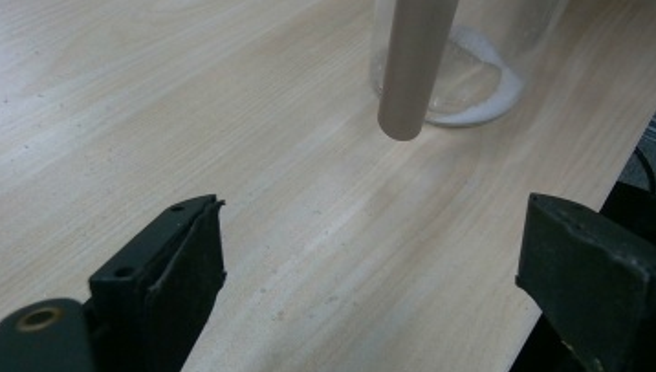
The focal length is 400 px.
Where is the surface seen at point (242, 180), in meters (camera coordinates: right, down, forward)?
(-0.036, -0.002, 0.169)

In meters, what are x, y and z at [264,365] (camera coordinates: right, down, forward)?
(-0.020, 0.057, 0.126)

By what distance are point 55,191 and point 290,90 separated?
0.112 metres

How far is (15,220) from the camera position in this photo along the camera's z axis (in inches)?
6.17

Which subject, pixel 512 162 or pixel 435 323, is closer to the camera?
pixel 435 323

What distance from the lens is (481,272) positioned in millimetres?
145

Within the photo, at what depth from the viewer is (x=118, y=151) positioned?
178 mm

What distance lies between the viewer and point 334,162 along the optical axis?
176 mm

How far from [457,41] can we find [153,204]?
0.137 meters

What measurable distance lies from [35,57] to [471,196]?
9.23 inches

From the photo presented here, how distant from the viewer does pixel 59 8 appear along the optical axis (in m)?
0.244

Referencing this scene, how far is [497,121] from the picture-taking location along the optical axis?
191 millimetres

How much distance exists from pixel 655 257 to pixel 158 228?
0.291 feet

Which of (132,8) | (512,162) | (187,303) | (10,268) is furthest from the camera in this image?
(132,8)

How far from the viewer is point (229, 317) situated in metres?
0.135

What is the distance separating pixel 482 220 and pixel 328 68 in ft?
0.371

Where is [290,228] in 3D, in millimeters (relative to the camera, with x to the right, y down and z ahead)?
(-15, 17, 157)

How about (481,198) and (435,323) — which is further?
(481,198)

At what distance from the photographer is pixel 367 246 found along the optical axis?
15.1 centimetres

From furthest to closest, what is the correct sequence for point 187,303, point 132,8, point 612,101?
point 132,8, point 612,101, point 187,303

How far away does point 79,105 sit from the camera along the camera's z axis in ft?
0.639

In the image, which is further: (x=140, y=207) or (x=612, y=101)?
(x=612, y=101)
